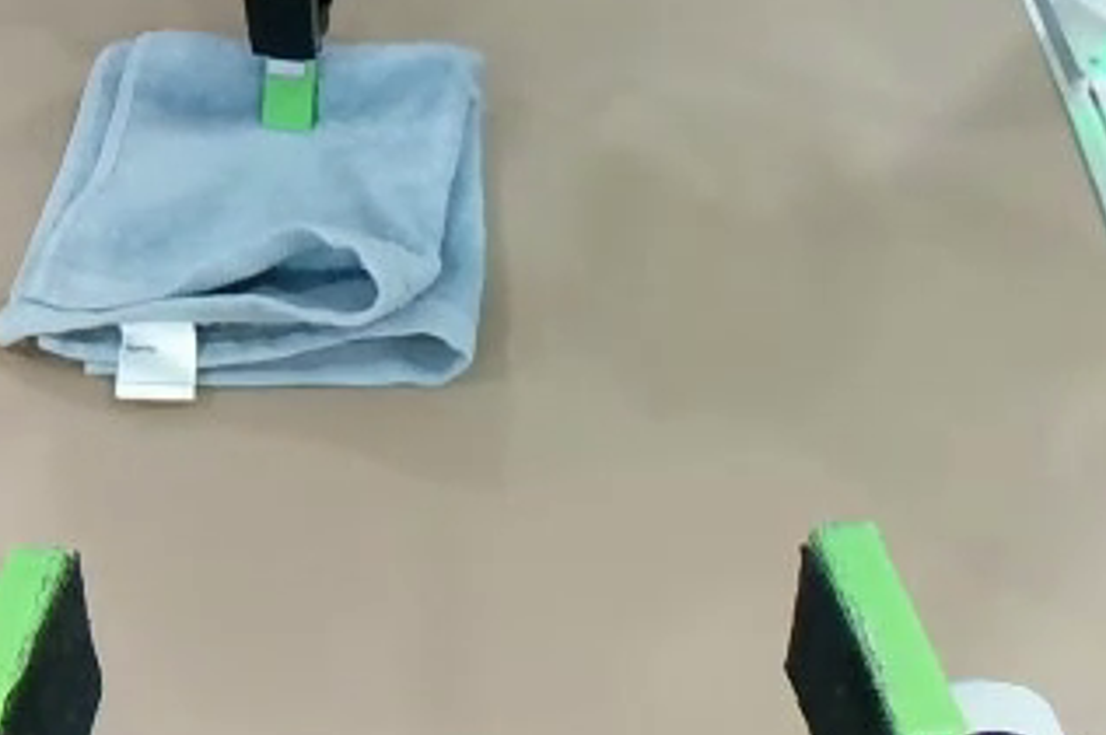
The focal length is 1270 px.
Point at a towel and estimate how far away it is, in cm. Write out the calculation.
Pixel: (316, 253)
Endpoints: (50, 201), (480, 222)
Size in the image = √((480 − 50)² + (222 − 201)²) = 431 px
Actual size ≈ 19.1 cm
Depth = focal length × actual size / size in the image = 1270 × 19.1 / 431 = 56.3 cm
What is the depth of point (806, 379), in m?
0.50
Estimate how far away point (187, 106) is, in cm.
57.8
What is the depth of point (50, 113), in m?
0.58
